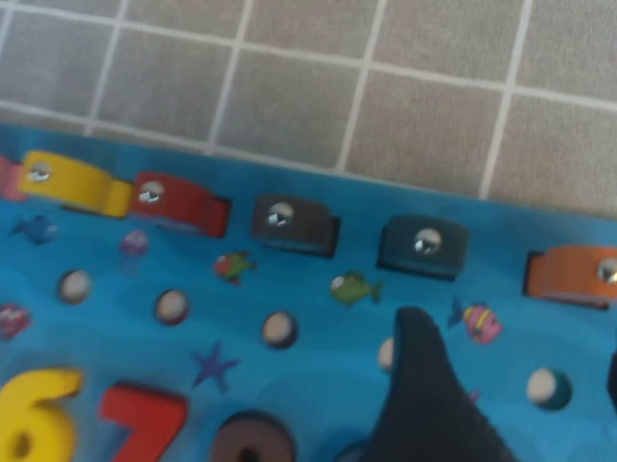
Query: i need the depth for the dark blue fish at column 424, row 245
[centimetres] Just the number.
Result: 15.3
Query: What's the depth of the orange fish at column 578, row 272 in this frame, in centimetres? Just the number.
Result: 15.1
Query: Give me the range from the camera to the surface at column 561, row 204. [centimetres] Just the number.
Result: 18.8
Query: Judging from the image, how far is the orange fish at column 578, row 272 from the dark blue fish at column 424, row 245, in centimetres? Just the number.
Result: 3.9
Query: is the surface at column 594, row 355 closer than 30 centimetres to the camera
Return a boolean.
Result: true
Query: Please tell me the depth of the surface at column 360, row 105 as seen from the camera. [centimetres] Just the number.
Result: 20.5
